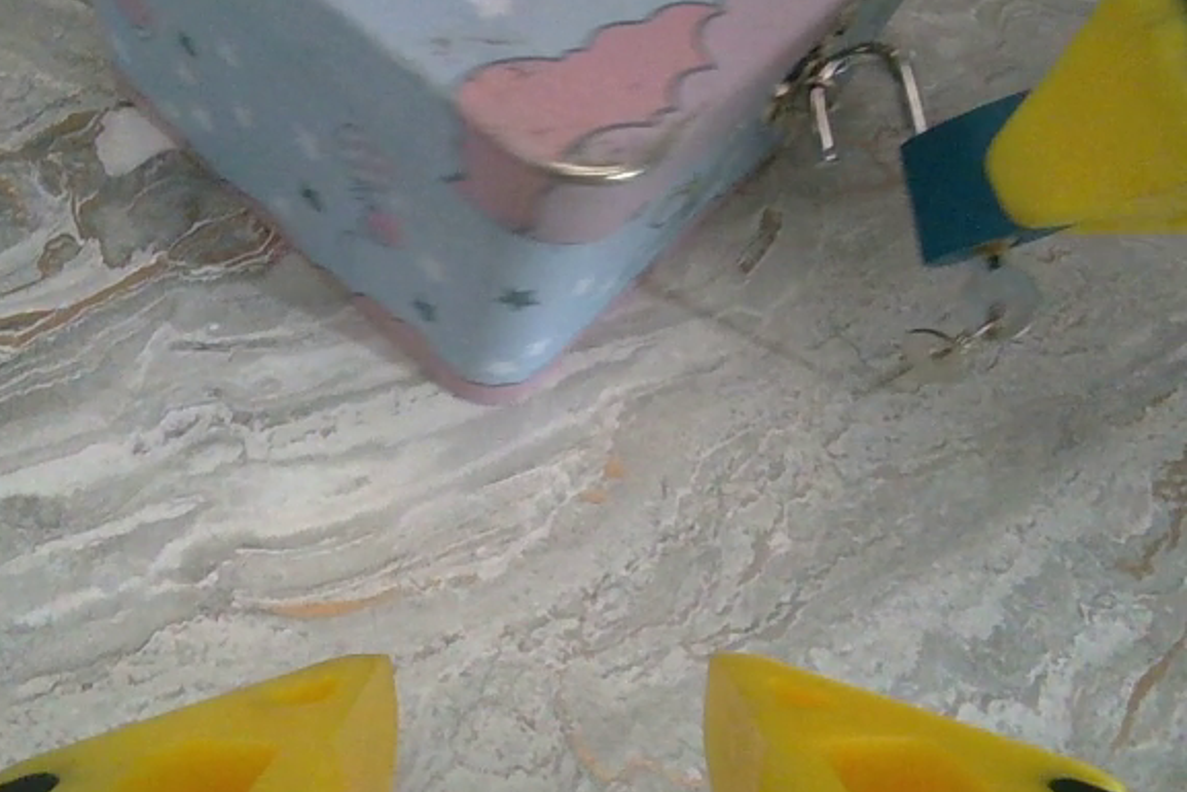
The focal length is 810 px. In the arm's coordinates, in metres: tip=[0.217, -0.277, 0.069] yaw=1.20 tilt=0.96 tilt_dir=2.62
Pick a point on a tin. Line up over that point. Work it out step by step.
Tin: at (385, 128)
Going straight down, the gripper lands at: (481, 744)
Gap right in the image ≈ -0.026 m
Gap up in the image ≈ 0.076 m
Image right, in the arm's axes = (cos(yaw), sin(yaw)) = (cos(1.20), sin(1.20)) = (0.362, 0.932)
Image up, in the arm's axes = (-sin(yaw), cos(yaw)) = (-0.932, 0.362)
Move = gap right * image right + gap up * image up = -0.026 * (0.362, 0.932) + 0.076 * (-0.932, 0.362) = (-0.080, 0.003) m
Target = tip + move = (0.217, -0.277) + (-0.080, 0.003) = (0.137, -0.274) m
Length of the move = sqrt((-0.080)^2 + 0.003^2) = 0.080 m
Already lined up (within 0.02 m)? 0.080 >= 0.02, so no
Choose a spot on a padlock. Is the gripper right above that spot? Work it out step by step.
Padlock: at (951, 190)
Going straight down, the gripper lands at: (481, 744)
Gap right in the image ≈ 0.074 m
Gap up in the image ≈ 0.090 m
Image right, in the arm's axes = (cos(yaw), sin(yaw)) = (cos(1.20), sin(1.20)) = (0.362, 0.932)
Image up, in the arm's axes = (-sin(yaw), cos(yaw)) = (-0.932, 0.362)
Move = gap right * image right + gap up * image up = 0.074 * (0.362, 0.932) + 0.090 * (-0.932, 0.362) = (-0.057, 0.102) m
Target = tip + move = (0.217, -0.277) + (-0.057, 0.102) = (0.160, -0.175) m
Length of the move = sqrt((-0.057)^2 + 0.102^2) = 0.117 m
Lined up (within 0.02 m)? 0.117 >= 0.02, so no
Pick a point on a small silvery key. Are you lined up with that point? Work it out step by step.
Small silvery key: at (996, 301)
Going straight down, the gripper lands at: (481, 744)
Gap right in the image ≈ 0.133 m
Gap up in the image ≈ 0.111 m
Image right, in the arm's axes = (cos(yaw), sin(yaw)) = (cos(1.20), sin(1.20)) = (0.362, 0.932)
Image up, in the arm's axes = (-sin(yaw), cos(yaw)) = (-0.932, 0.362)
Move = gap right * image right + gap up * image up = 0.133 * (0.362, 0.932) + 0.111 * (-0.932, 0.362) = (-0.055, 0.164) m
Target = tip + move = (0.217, -0.277) + (-0.055, 0.164) = (0.162, -0.113) m
Length of the move = sqrt((-0.055)^2 + 0.164^2) = 0.173 m
Lined up (within 0.02 m)? 0.173 >= 0.02, so no
